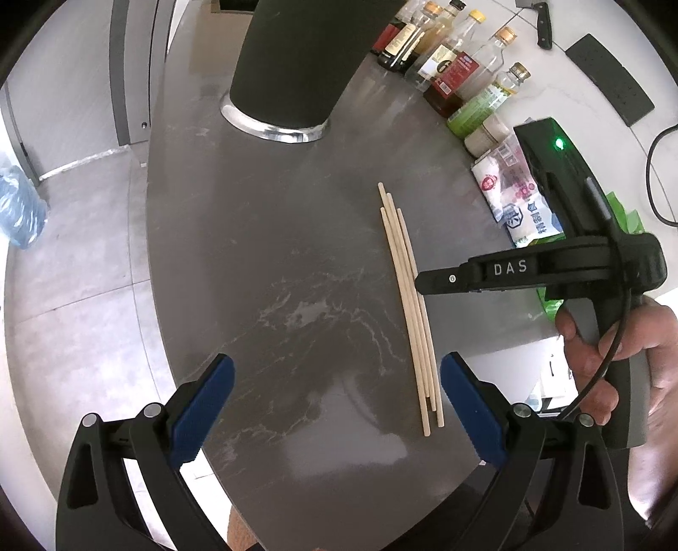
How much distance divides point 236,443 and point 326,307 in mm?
106

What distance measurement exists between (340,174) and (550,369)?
7.126 feet

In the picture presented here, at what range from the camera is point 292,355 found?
154 mm

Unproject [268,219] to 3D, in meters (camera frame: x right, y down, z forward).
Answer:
(-0.051, -0.046, 0.178)

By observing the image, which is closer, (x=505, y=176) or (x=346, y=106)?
(x=346, y=106)

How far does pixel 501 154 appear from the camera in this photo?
314 mm

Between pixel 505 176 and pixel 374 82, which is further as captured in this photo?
pixel 374 82

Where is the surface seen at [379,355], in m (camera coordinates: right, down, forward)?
(0.028, 0.051, 0.180)

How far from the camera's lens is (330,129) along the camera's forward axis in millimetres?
245

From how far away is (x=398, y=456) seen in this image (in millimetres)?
159

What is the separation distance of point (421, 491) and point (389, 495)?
33 millimetres

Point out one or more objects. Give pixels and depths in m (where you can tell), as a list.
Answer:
- grey marble counter [263, 254]: 0.168 m
- knife [544, 25]
- white salt bag [514, 190]: 0.315 m

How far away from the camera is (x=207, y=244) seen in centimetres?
15.2

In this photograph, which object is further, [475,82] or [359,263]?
[475,82]

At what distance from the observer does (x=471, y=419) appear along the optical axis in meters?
0.077

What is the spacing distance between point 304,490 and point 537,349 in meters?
0.357

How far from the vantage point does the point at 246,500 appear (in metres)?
0.108

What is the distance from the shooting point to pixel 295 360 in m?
0.154
